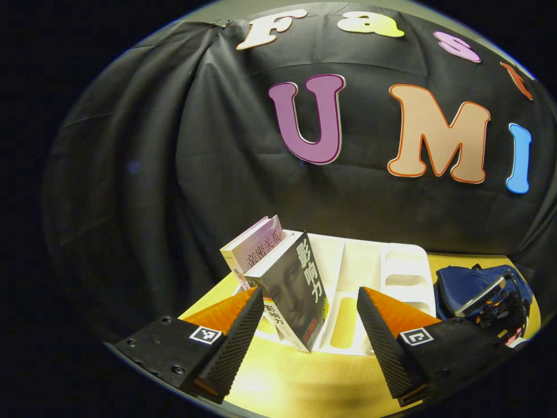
How far into the scene is the white bookshelf at <368, 273>, counting from the camera (inches)? Just the number.
Answer: 15.0
distance camera the surface at <205, 134>
[inches] Just the number.
Answer: 22.9
So how far is the surface at <335, 262> from the white bookshelf at <368, 273> (inches)? Just the number.
Answer: 3.5
Is the surface at <335, 262> further away from the camera than the surface at <324, 216>?
Answer: no
Between the surface at <467, 214> and the surface at <429, 242>, which is at greater depth?
Answer: surface at <429, 242>
How far from the camera would you say the surface at <357, 107> is (inches)? Just the number.
Answer: 15.4
Tell me the distance from the camera to the surface at <470, 188>. [inches] Just the number.
Answer: 12.8
